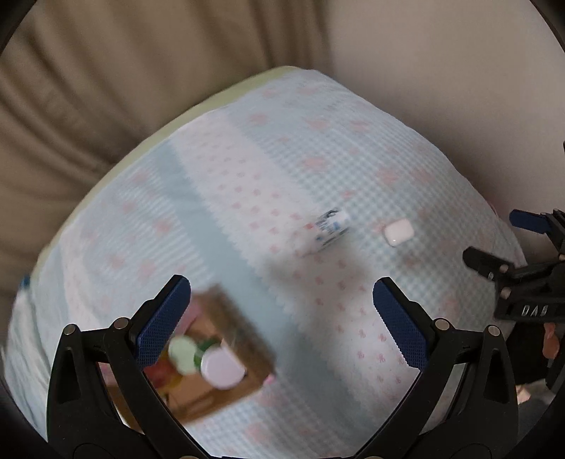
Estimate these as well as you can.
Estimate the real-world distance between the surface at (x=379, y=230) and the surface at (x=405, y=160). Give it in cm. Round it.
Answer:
19
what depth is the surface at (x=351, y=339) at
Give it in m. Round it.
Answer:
0.30
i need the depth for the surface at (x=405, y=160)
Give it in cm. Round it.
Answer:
42
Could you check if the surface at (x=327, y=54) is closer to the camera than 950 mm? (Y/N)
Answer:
Y.
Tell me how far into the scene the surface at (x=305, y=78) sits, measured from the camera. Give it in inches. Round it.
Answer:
23
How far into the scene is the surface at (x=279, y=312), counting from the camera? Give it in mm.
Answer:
339
